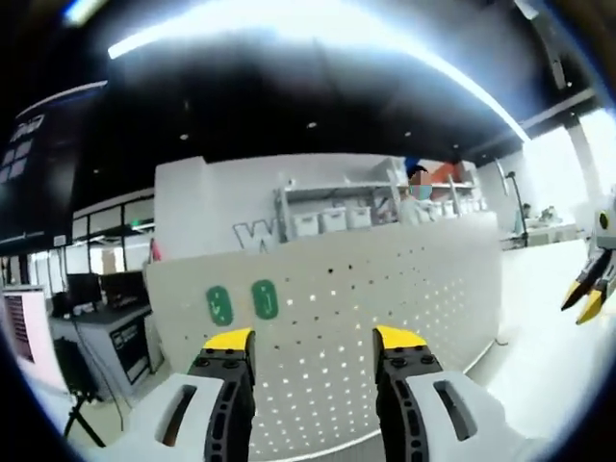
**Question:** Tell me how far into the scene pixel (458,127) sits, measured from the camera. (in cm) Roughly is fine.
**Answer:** 252 cm

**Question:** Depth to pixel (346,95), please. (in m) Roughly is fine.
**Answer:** 1.90 m

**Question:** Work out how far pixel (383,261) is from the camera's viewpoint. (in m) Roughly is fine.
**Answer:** 0.25 m

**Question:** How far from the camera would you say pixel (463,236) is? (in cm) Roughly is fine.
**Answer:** 31 cm

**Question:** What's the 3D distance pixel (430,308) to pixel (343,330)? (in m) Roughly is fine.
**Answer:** 0.16 m

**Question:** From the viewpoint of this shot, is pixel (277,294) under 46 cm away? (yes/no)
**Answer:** yes

